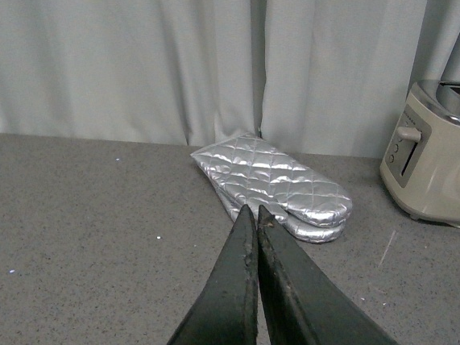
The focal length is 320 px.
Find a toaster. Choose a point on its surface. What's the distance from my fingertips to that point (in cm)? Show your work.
Where the fingertips would meet: at (250, 214), depth: about 10.2 cm
Toaster: at (428, 164), depth: about 46.4 cm
Ahead = object depth - fingertip depth = 46.4 - 10.2 = 36.2 cm
Right of the fingertips: about 29.7 cm
Down from the fingertips: about -0.7 cm
Straight-line distance = sqrt(ahead^2 + right^2 + down^2) = sqrt(36.2^2 + 29.7^2 + (-0.7)^2) = 46.8 cm
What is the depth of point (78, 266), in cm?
42.2
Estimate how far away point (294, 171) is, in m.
0.561
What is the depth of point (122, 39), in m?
0.575
